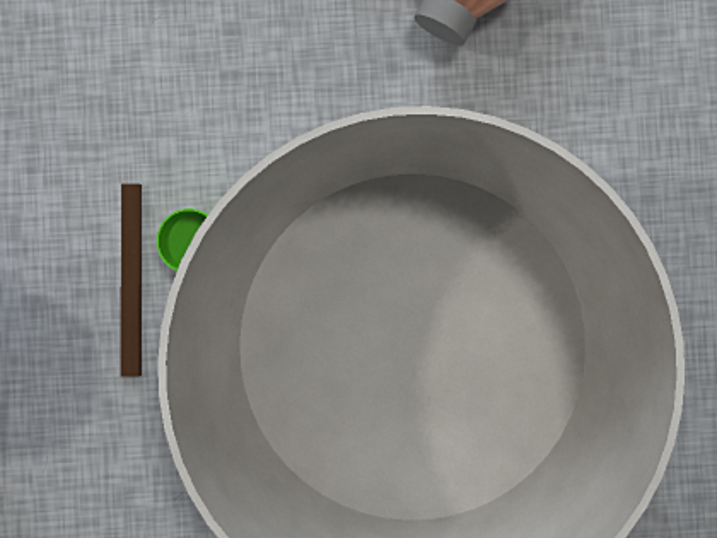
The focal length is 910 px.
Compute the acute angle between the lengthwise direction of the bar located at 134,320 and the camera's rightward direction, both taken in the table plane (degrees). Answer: 90
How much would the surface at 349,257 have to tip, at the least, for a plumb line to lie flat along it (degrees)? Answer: 90
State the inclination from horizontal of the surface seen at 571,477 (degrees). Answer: 82
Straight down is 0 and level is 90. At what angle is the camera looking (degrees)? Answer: 2
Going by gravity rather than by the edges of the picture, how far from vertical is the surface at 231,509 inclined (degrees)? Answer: 1
